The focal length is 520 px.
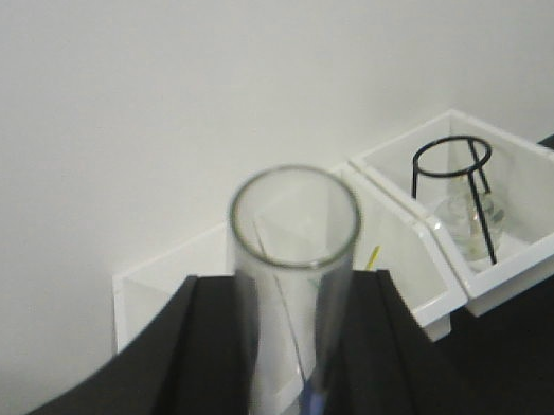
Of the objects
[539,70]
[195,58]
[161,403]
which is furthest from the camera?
[539,70]

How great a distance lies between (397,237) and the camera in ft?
1.844

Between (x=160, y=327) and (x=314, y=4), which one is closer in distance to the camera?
(x=160, y=327)

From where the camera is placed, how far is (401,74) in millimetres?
655

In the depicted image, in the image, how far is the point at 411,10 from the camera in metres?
0.623

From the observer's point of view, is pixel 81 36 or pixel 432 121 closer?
pixel 81 36

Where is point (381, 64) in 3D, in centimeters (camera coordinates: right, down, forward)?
(13.0, -17.8, 64.0)

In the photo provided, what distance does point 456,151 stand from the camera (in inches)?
23.57

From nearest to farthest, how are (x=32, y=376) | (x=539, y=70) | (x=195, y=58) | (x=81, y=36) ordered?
1. (x=81, y=36)
2. (x=195, y=58)
3. (x=32, y=376)
4. (x=539, y=70)

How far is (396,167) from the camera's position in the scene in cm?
67.7

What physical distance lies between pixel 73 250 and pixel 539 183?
0.523 metres

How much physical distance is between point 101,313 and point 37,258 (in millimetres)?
105

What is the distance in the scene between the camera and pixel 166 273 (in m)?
0.648

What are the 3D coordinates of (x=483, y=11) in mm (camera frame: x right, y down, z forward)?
(263, -250, 654)

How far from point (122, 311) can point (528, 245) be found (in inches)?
18.15

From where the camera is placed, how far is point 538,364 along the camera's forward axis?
47.6cm

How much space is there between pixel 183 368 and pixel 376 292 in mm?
40

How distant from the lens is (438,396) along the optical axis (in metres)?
0.078

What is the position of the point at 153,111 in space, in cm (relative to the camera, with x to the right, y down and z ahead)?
(-13.6, -10.5, 57.4)

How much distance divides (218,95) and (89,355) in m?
0.361

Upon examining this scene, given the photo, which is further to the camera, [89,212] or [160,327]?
[89,212]

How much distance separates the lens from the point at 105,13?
0.519 m

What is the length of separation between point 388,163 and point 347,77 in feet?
0.406
